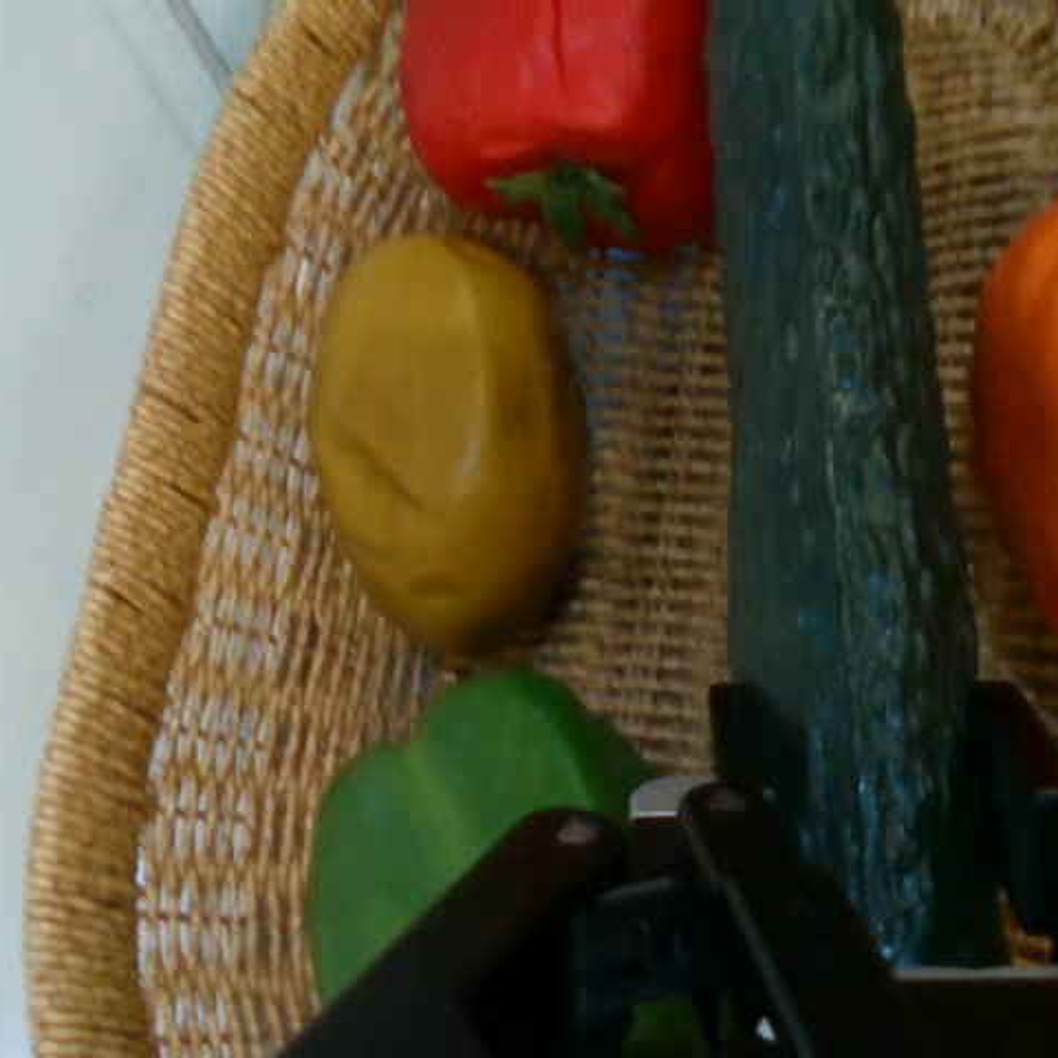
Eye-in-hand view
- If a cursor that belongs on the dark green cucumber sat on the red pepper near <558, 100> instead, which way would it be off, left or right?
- left
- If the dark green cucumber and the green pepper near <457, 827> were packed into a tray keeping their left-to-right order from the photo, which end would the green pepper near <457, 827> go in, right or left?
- left
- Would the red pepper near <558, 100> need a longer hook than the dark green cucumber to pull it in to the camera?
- yes
